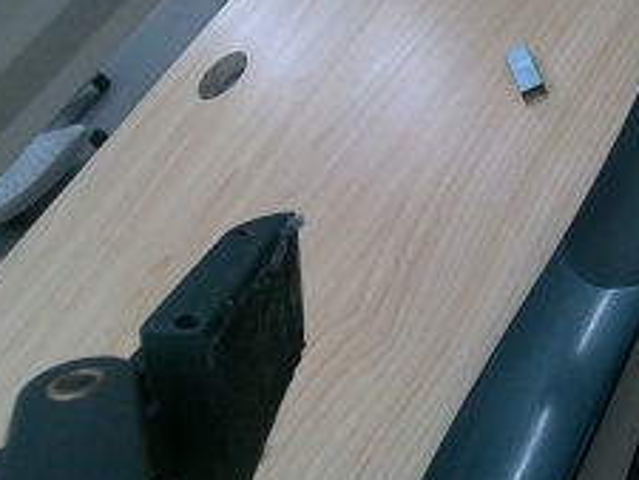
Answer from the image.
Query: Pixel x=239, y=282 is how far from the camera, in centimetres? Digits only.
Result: 8.1
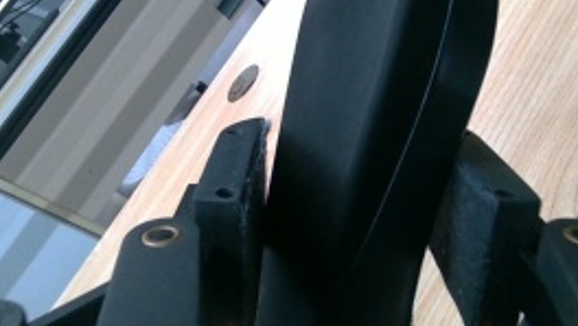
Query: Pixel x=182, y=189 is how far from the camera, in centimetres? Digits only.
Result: 47.5
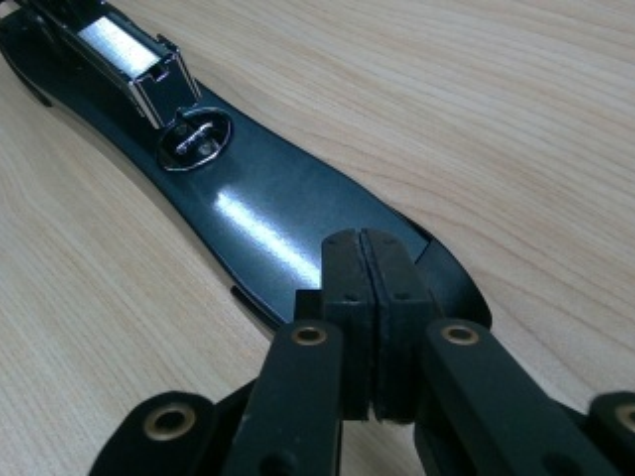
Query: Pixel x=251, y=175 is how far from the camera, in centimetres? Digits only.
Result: 13.8
